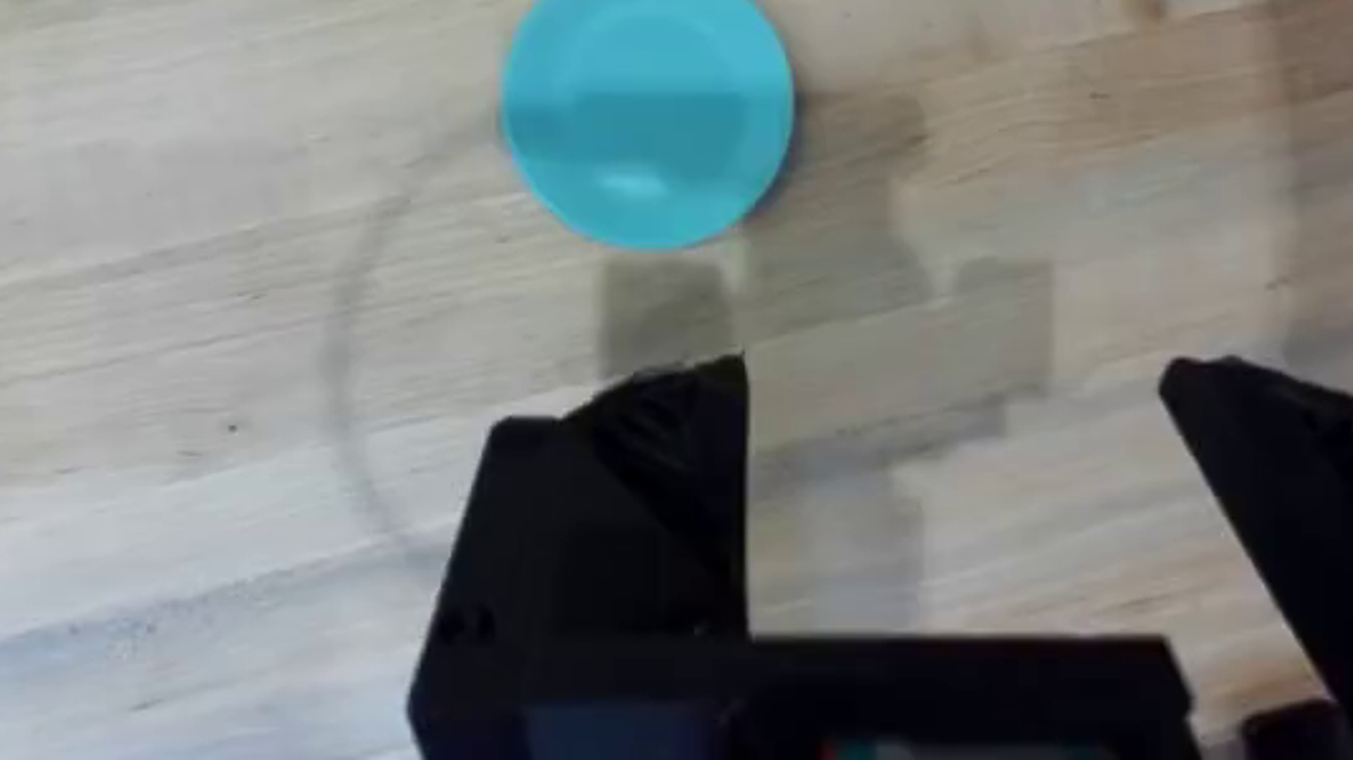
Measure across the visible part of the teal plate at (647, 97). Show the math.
Actual span ≈ 11.7 cm
Edges: (500, 102), (794, 102)
Span in pixels = 794 − 500 = 294 px
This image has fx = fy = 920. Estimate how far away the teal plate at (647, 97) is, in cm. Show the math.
Depth = focal length × actual span / span in pixels = 920 × 11.7 / 294 = 36.6 cm
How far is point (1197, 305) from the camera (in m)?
0.404
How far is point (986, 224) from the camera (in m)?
0.392
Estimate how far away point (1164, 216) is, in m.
0.398
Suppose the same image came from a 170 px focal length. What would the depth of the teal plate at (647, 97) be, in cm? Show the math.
Depth = focal length × actual span / span in pixels = 170 × 11.7 / 294 = 6.8 cm
